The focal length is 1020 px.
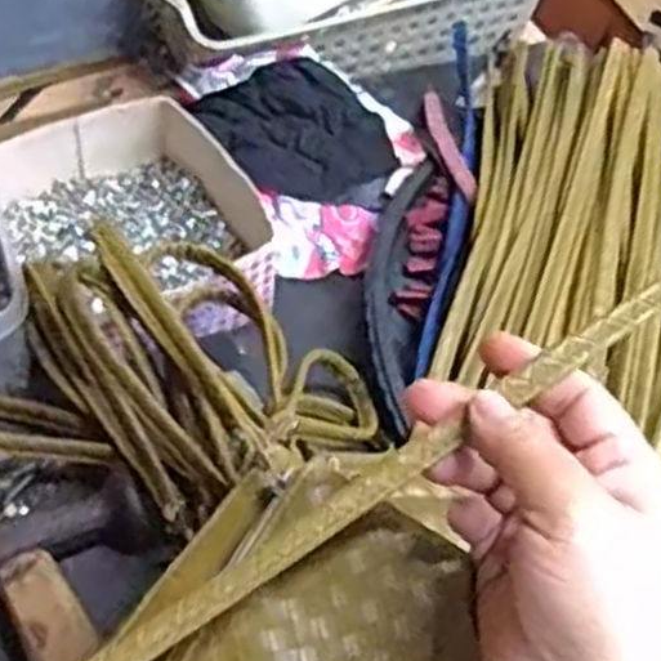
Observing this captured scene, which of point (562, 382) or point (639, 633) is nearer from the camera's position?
point (639, 633)

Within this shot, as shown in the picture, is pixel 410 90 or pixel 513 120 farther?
pixel 410 90

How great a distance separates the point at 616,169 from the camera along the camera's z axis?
592mm

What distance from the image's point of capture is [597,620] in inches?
10.92

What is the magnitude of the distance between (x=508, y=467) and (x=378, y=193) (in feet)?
1.24

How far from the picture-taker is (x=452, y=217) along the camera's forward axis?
0.62 metres

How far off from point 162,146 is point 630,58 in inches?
11.93

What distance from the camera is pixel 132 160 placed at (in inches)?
24.89

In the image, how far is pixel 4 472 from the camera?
492 millimetres

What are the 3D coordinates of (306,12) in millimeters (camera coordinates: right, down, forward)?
(-16, -214, 688)

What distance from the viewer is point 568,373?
33.3 centimetres

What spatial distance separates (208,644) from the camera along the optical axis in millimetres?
344

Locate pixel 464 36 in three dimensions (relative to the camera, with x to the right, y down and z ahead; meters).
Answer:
(0.099, -0.217, 0.759)

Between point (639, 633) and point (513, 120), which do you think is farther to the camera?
point (513, 120)

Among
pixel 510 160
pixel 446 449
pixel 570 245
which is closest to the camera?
pixel 446 449

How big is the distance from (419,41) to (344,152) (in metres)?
0.13

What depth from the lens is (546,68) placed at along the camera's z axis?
67.4cm

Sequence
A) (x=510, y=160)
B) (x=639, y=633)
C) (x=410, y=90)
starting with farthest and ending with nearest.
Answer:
(x=410, y=90) > (x=510, y=160) > (x=639, y=633)

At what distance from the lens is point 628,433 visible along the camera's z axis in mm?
319

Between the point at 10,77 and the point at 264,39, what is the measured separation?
0.19 metres

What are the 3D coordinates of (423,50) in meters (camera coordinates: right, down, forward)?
(0.068, -0.206, 0.757)

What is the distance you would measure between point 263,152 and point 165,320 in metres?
0.26

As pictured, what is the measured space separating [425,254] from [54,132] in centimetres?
23.0
